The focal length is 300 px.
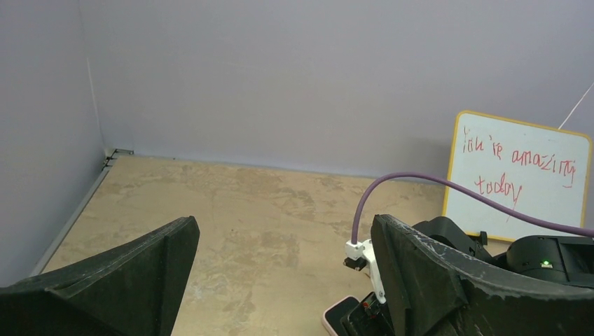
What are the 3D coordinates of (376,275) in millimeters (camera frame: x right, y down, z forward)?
(90, 125, 360)

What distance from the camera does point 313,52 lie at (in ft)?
2.101

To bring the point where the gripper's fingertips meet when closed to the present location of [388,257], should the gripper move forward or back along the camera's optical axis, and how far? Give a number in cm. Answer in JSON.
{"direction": "back", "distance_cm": 2.0}

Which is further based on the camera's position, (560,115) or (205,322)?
(560,115)

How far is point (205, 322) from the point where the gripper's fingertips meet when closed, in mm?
356

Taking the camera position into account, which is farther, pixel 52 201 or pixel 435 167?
pixel 435 167

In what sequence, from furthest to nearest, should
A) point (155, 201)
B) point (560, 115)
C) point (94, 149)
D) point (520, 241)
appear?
1. point (560, 115)
2. point (94, 149)
3. point (155, 201)
4. point (520, 241)

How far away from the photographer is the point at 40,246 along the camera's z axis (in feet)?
1.530

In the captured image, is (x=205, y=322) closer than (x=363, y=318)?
No

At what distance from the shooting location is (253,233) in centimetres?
57.5

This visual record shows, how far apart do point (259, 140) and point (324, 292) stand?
15.56 inches

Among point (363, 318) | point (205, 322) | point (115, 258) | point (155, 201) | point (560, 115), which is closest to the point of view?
point (115, 258)

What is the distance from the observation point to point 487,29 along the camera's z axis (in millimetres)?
656

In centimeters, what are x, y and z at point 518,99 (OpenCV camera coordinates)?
(56.2, -18.4, 77.0)

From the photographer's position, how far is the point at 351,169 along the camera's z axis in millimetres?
832

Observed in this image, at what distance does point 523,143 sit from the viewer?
27.21 inches

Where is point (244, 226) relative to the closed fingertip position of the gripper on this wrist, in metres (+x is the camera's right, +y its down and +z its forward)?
(-0.102, 0.083, 0.435)

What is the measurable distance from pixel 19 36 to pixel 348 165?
0.682 m

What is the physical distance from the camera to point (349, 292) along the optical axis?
0.511m

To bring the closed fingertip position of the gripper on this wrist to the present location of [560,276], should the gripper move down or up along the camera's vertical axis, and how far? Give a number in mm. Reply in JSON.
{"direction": "down", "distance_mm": 58}

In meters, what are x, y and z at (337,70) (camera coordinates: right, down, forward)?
(0.080, -0.224, 0.669)

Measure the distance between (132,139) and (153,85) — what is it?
0.487ft

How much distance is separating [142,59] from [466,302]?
0.694 metres

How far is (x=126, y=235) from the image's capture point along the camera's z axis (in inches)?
20.16

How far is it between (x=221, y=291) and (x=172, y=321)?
14.72 inches

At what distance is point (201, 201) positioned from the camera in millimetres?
615
